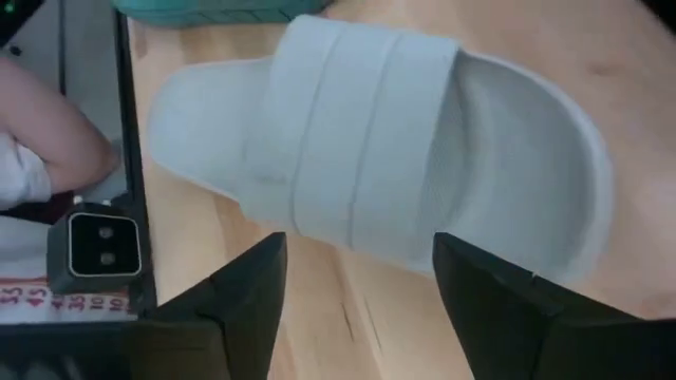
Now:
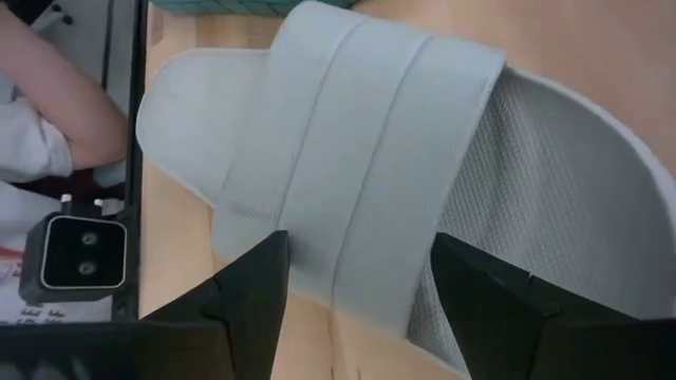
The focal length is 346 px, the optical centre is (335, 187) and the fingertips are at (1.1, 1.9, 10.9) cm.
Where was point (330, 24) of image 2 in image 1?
[322, 33]
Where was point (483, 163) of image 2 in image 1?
[450, 127]
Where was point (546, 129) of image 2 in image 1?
[495, 94]
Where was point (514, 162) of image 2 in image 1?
[475, 122]
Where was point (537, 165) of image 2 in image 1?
[492, 125]
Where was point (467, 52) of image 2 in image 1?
[429, 42]
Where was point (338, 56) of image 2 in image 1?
[331, 57]
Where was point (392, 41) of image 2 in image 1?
[372, 40]
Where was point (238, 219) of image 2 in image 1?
[261, 182]
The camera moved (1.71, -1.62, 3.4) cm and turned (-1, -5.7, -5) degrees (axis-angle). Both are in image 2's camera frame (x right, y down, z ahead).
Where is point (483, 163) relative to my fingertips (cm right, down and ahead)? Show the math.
Match in image 1: (450, 127)
Lens distortion: small
Without the rotation = (450, 127) rotated by (1, 5.7, 5) degrees = (495, 130)
Parallax in y = 130 - 163 = -33 px
Pixels from centre = 130 - 187 = -57 px
Depth = (focal length * move down - pixels from centre * move ahead) / parallax = (346 * (-1.62) - (-57) * 3.4) / (-33) = (-560.52 - (-193.8)) / (-33) = -366.72 / (-33) = 11.1 cm
Right of the camera = (x - centre x) * depth / focal length = (483 - 335) * 11.1 / 346 = 4.7 cm
Down from the camera = (y - centre y) * depth / focal length = (163 - 187) * 11.1 / 346 = -0.8 cm
From the fingertips = (right, down, depth) - fingertips = (4.7, -0.8, 11.1) - (1.1, 1.9, 10.9) = (3.6, -2.7, 0.2) cm
Between the fingers? no
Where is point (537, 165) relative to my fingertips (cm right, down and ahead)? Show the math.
Match in image 1: (492, 125)
Lens distortion: small
Without the rotation = (492, 125) rotated by (1, 5.7, 5) degrees = (542, 132)
Parallax in y = 132 - 165 = -33 px
Pixels from centre = 132 - 187 = -55 px
Depth = (focal length * move down - pixels from centre * move ahead) / parallax = (346 * (-1.62) - (-55) * 3.4) / (-33) = (-560.52 - (-187)) / (-33) = -373.52 / (-33) = 11.3 cm
Right of the camera = (x - centre x) * depth / focal length = (537 - 335) * 11.3 / 346 = 6.6 cm
Down from the camera = (y - centre y) * depth / focal length = (165 - 187) * 11.3 / 346 = -0.7 cm
From the fingertips = (right, down, depth) - fingertips = (6.6, -0.7, 11.3) - (1.1, 1.9, 10.9) = (5.5, -2.6, 0.4) cm
Between the fingers? no
